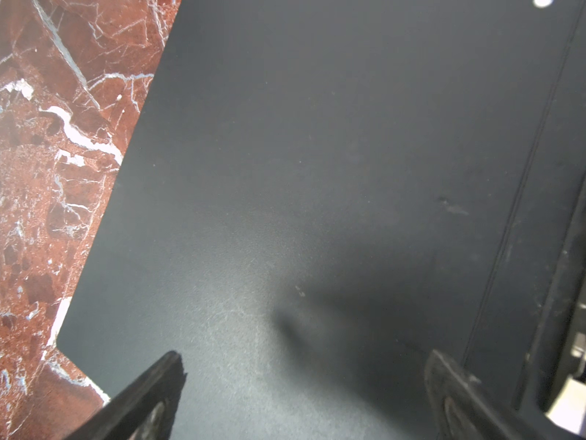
what's the real distance the surface at (271, 210) to the surface at (437, 408) approximately 108 mm
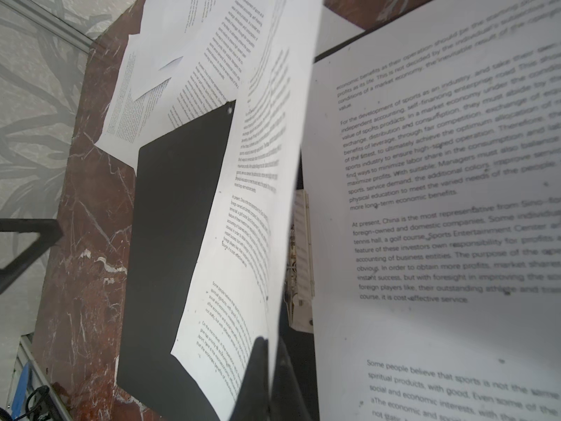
what's the real distance the surface at (396, 398) to the surface at (440, 398) approximately 22 mm
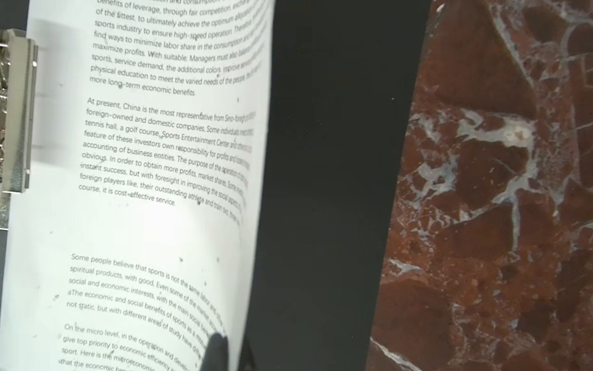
what's the real distance the surface at (381, 95) to the surface at (311, 300) approximately 121 mm
